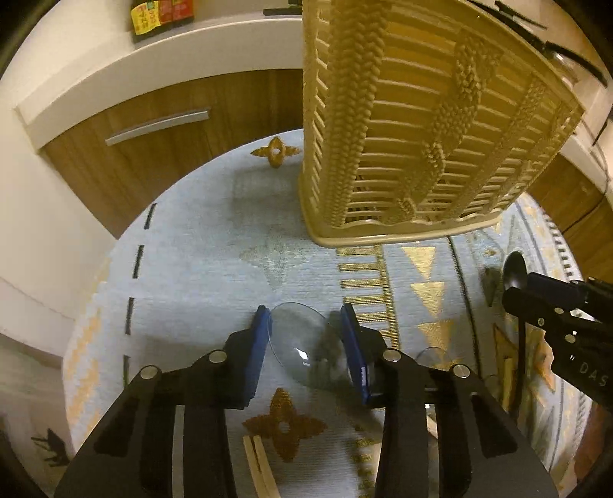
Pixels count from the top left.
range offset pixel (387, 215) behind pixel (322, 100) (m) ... 0.05
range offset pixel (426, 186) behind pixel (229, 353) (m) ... 0.02
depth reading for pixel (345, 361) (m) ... 0.12
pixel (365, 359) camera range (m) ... 0.08
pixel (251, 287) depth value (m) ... 0.13
